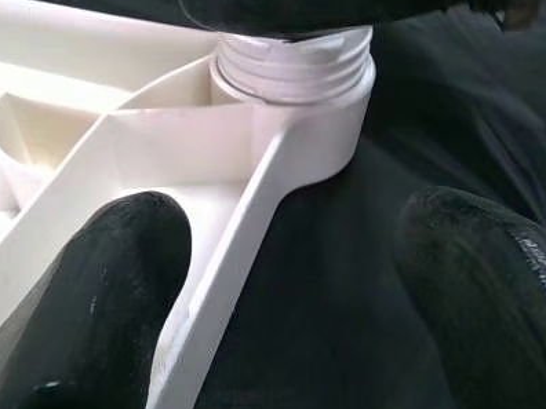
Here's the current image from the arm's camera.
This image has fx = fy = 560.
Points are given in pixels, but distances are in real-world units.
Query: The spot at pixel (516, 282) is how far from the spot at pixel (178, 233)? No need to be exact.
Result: 2 inches
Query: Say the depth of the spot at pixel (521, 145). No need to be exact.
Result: 8 inches
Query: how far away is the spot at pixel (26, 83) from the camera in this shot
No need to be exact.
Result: 7 inches
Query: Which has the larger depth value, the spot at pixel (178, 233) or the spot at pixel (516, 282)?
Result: The spot at pixel (178, 233)
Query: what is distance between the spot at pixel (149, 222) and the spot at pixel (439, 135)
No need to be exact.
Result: 5 inches
